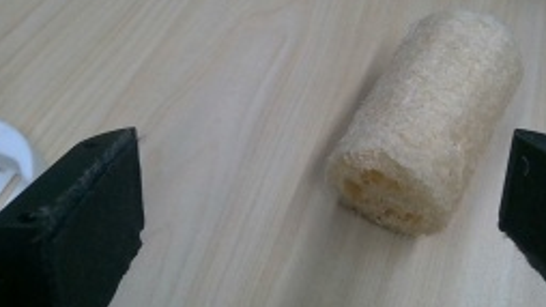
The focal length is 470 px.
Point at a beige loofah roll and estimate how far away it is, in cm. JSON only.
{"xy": [409, 149], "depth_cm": 15.1}
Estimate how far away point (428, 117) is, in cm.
15.7
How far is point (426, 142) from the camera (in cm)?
15.3
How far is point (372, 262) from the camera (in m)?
0.179
